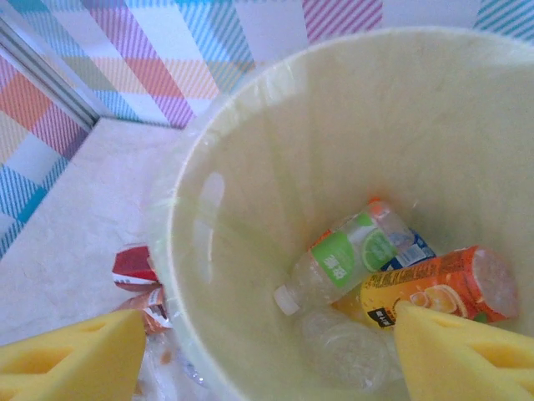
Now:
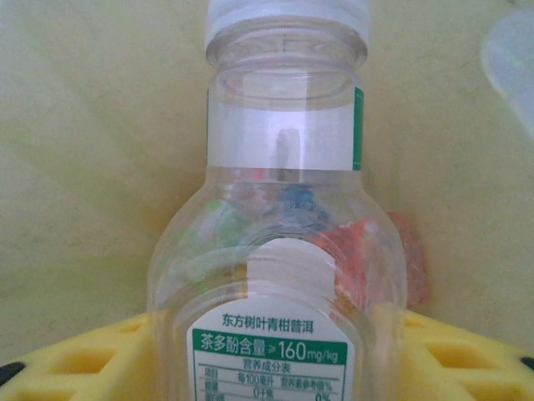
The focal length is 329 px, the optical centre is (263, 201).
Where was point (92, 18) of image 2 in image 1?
[341, 101]
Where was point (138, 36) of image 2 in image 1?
[357, 112]
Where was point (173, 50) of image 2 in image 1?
[371, 121]
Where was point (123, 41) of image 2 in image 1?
[349, 113]
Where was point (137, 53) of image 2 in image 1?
[352, 120]
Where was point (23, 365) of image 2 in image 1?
on the gripper
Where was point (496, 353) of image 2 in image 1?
on the gripper
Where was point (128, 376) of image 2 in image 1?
on the gripper
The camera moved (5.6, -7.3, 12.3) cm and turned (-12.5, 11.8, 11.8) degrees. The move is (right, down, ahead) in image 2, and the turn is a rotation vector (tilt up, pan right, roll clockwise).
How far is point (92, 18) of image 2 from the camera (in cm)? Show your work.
In image 1: (341, 101)
Lens distortion: small
With the camera's turn undone = (341, 101) rotated by (12.5, -11.8, -11.8) degrees = (245, 11)
Parallax in x = 245 - 92 = 153 px
Pixels from centre = 245 - 263 = -18 px
Depth = (focal length * move right - pixels from centre * move ahead) / parallax = (329 * 5.6 - (-18) * 12.3) / 153 = (1842.4 - (-221.4)) / 153 = 2063.8 / 153 = 13.5 cm
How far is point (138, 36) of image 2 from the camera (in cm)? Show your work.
In image 1: (357, 112)
Lens distortion: small
With the camera's turn undone = (357, 112) rotated by (12.5, -11.8, -11.8) degrees = (264, 21)
Parallax in x = 264 - 138 = 126 px
Pixels from centre = 264 - 263 = 1 px
Depth = (focal length * move right - pixels from centre * move ahead) / parallax = (329 * 5.6 - 1 * 12.3) / 126 = (1842.4 - 12.3) / 126 = 1830.1 / 126 = 14.5 cm
